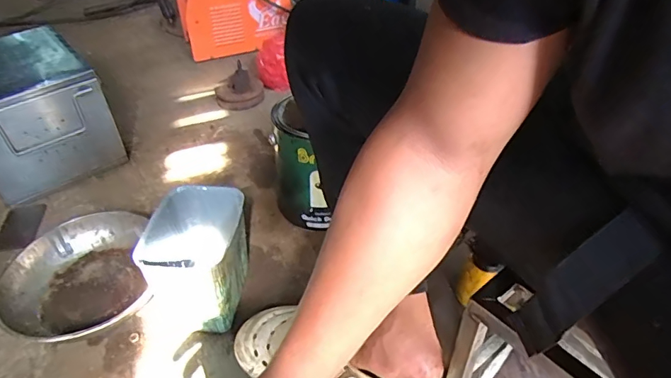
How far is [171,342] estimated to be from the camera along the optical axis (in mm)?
674

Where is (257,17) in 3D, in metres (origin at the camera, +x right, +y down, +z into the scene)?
(-0.257, -0.561, 1.434)

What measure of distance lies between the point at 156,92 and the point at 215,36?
10.60 inches

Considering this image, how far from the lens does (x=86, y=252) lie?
81.2cm

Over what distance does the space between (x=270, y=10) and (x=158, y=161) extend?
0.66m

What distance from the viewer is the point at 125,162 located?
1.06 meters

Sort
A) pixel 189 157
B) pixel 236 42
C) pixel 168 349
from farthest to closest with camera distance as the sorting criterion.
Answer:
pixel 236 42 → pixel 189 157 → pixel 168 349

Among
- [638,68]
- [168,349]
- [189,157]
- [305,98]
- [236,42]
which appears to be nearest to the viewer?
[638,68]

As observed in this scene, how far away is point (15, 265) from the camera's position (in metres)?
0.75

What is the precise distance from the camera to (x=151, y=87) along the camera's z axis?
140.9 centimetres

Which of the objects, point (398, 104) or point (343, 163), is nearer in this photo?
point (398, 104)

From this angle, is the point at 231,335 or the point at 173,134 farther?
the point at 173,134

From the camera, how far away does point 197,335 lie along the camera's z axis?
0.67 meters

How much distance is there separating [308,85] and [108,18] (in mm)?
2184

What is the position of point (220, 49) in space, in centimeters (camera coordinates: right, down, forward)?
(-39.4, -47.7, 149.5)

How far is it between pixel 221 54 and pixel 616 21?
1.48 metres

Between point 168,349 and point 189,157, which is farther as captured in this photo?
point 189,157

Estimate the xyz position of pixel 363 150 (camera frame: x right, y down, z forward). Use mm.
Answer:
(20, -28, 323)

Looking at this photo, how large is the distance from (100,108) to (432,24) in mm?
915

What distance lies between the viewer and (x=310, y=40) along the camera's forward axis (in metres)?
0.48

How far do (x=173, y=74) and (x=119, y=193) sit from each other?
65.0 cm

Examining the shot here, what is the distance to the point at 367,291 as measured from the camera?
0.32 metres

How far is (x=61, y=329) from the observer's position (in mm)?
688
